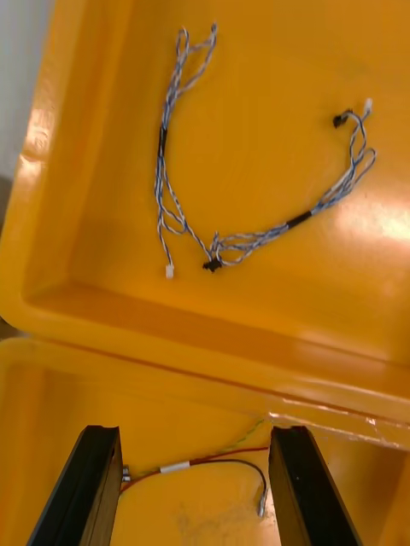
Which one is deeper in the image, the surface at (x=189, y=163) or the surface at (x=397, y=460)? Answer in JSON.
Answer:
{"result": "surface at (x=397, y=460)"}
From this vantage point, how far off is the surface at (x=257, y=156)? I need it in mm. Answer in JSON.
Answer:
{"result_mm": 243}
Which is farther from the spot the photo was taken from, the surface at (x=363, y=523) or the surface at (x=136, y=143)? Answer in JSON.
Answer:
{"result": "surface at (x=363, y=523)"}
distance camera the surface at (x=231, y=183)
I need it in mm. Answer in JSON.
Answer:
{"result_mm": 244}
